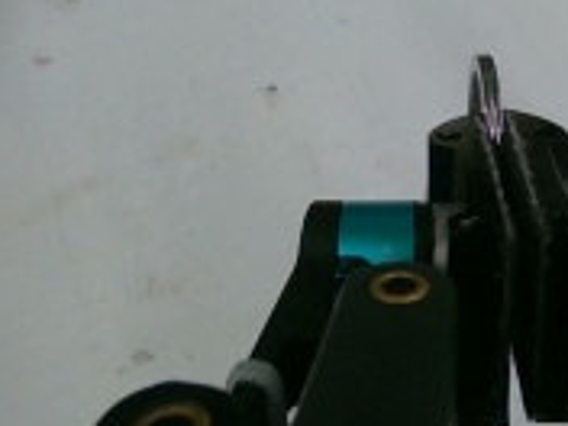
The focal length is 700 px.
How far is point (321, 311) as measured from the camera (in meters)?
0.08

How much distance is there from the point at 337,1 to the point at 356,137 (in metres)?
0.09

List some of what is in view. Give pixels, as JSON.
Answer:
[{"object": "small thin metal ring", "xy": [485, 101]}]

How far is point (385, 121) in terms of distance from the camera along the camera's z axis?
35.3cm

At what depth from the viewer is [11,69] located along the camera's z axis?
0.42 m

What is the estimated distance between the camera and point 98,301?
0.35 m

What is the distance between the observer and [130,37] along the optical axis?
417mm

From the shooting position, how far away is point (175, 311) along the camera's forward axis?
0.34 metres

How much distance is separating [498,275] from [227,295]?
0.26 m

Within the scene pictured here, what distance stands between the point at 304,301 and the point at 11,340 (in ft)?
0.97

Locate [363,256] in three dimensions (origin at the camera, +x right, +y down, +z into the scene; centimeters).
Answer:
(1.0, 0.5, 8.9)

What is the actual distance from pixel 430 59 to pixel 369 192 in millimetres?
84

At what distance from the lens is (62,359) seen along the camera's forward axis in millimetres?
339

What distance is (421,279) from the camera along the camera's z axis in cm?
7.3

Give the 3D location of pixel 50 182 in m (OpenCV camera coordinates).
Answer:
(-0.116, -0.017, 0.384)

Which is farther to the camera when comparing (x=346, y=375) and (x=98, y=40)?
(x=98, y=40)

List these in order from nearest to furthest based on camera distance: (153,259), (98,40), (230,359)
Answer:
1. (230,359)
2. (153,259)
3. (98,40)

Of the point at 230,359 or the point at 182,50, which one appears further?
the point at 182,50
